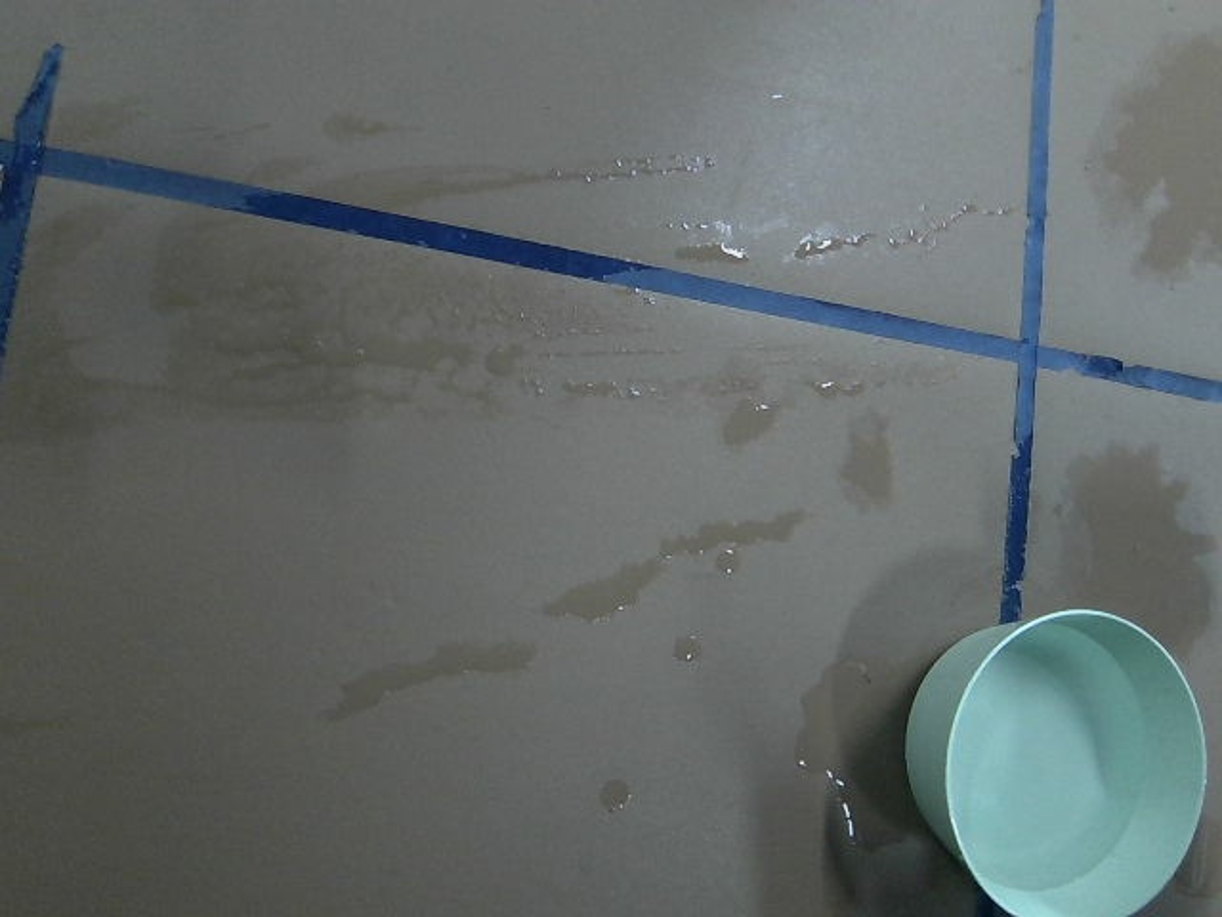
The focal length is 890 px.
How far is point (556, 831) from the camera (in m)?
0.325
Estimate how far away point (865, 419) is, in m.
0.369
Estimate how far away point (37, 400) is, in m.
0.289
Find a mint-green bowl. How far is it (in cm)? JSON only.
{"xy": [1058, 736], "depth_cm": 37.2}
